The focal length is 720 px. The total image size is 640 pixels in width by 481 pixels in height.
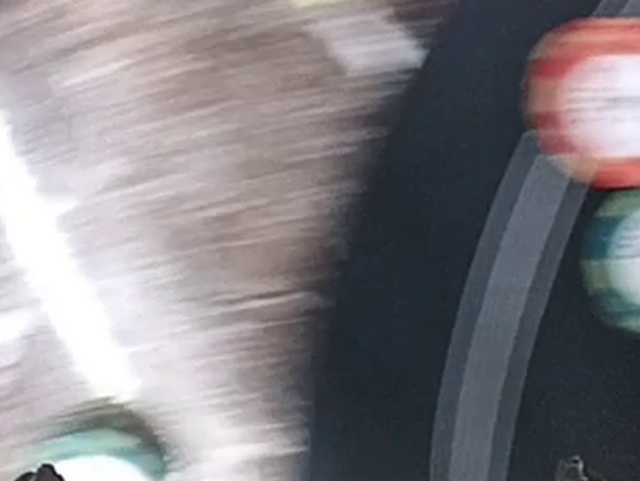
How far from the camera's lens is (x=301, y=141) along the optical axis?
0.17 metres

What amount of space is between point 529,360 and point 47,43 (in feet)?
0.48

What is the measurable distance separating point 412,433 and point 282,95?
0.296 ft

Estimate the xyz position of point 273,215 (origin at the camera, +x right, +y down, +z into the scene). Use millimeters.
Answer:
(-11, -6, 174)

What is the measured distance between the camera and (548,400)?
0.580ft

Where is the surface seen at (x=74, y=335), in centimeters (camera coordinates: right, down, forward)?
(-6.2, 2.5, 17.6)

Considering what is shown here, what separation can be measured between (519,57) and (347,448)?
10.6 centimetres

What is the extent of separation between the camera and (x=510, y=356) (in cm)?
17.5

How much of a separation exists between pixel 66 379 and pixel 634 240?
0.486 feet

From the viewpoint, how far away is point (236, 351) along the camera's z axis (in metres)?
0.18

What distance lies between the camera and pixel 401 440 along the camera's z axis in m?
0.18

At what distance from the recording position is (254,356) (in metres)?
0.18

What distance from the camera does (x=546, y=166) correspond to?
17.1cm

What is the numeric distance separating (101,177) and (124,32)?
37 millimetres

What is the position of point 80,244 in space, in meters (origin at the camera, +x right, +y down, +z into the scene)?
(-0.060, 0.002, 0.174)

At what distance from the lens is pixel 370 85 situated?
0.561 ft

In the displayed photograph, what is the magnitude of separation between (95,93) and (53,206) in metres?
0.03

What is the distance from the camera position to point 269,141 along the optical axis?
0.565 feet
